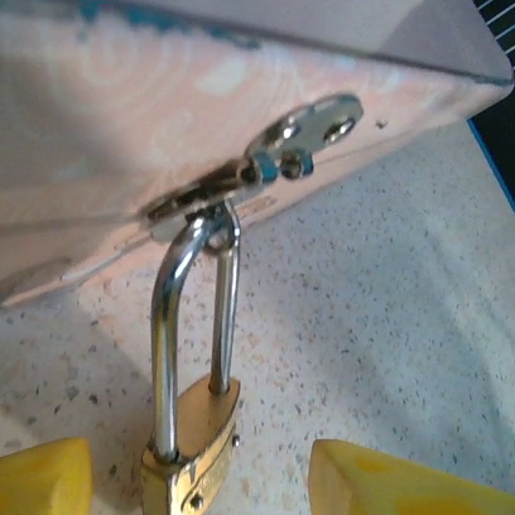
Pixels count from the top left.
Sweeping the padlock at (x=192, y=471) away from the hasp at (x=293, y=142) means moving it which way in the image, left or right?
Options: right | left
left

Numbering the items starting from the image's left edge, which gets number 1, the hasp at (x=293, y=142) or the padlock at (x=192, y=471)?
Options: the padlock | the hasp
the padlock

